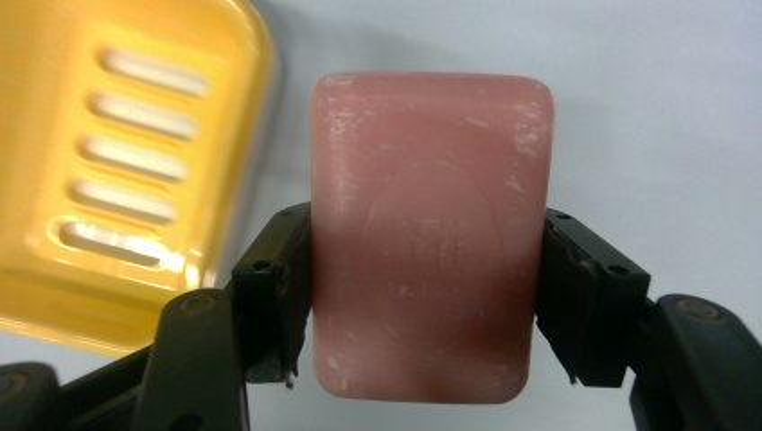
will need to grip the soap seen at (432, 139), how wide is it 4.4 centimeters
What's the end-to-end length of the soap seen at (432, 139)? 6.5 centimeters
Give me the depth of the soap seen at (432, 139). 7.2 centimeters
